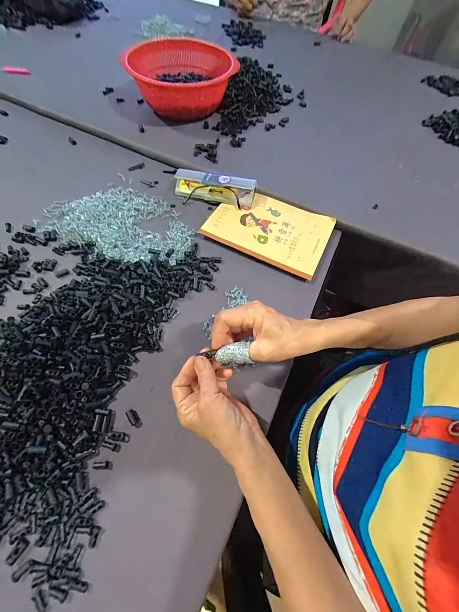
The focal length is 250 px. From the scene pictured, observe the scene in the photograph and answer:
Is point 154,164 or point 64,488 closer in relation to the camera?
point 64,488

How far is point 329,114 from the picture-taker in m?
0.745

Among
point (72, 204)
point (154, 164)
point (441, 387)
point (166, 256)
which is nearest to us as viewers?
point (441, 387)

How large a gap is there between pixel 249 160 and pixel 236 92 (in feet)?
0.562

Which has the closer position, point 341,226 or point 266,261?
point 266,261

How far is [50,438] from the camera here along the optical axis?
28.6 cm

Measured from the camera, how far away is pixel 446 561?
0.426ft

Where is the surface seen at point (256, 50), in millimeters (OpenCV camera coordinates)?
(91, -866, 850)

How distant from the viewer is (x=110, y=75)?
36.87 inches

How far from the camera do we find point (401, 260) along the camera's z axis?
461 mm

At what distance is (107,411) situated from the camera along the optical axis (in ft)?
1.012

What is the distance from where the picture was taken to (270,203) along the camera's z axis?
48.1cm

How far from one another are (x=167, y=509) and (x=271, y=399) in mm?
167

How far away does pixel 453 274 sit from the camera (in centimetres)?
43.3

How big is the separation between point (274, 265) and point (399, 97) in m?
0.811

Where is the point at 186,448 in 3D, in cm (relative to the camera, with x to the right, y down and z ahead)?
(-5.3, 17.3, 30.4)

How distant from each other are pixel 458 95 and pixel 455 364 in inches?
40.64

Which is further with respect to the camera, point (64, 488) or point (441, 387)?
point (64, 488)

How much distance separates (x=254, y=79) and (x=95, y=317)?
70.5 centimetres

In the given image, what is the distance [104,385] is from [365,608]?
0.328m

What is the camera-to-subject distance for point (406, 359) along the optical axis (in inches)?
10.39

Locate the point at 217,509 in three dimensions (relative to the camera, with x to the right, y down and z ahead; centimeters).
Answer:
(-1.3, 22.3, 27.6)

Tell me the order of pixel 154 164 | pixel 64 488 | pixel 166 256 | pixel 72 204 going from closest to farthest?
pixel 64 488 → pixel 166 256 → pixel 72 204 → pixel 154 164
